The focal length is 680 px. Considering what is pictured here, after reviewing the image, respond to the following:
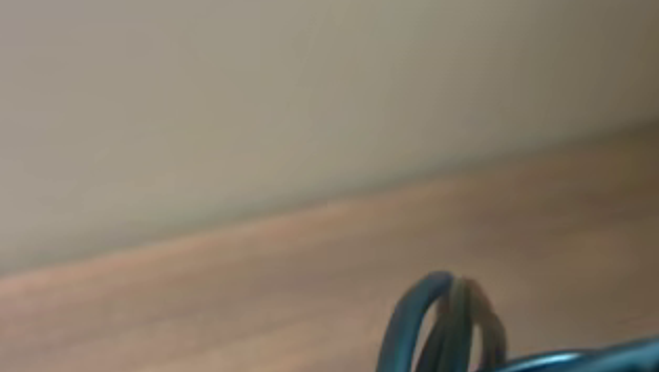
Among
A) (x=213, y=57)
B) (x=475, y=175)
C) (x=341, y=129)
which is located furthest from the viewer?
(x=475, y=175)

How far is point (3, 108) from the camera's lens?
20.67 inches

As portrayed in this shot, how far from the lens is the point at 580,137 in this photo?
820 mm

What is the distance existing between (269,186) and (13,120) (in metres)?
0.227

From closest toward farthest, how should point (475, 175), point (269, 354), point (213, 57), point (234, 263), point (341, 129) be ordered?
1. point (269, 354)
2. point (213, 57)
3. point (234, 263)
4. point (341, 129)
5. point (475, 175)

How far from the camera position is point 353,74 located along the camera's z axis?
24.97 inches

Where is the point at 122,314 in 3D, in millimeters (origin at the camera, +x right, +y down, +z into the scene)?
(-164, 103, 558)

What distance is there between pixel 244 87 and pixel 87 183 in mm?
153

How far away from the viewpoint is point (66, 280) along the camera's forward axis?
1.922 feet

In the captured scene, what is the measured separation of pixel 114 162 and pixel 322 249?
7.62 inches

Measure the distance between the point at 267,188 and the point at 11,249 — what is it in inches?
8.85

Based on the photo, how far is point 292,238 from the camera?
0.645 m

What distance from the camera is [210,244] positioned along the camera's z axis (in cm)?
63.1

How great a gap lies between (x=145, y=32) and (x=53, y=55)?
0.067 meters

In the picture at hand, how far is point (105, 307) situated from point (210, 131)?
0.170 meters

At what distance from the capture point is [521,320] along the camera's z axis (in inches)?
22.42

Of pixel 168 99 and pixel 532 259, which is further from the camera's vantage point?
pixel 532 259

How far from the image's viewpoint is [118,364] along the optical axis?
51.8 cm

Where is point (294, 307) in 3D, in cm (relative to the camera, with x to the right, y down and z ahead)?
(-2.8, 10.2, 57.1)

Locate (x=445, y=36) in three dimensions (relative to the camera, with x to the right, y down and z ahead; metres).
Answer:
(0.113, -0.142, 0.652)

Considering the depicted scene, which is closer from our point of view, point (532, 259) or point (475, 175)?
point (532, 259)

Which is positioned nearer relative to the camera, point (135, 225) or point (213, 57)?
point (213, 57)

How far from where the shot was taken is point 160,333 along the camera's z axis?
0.544 m
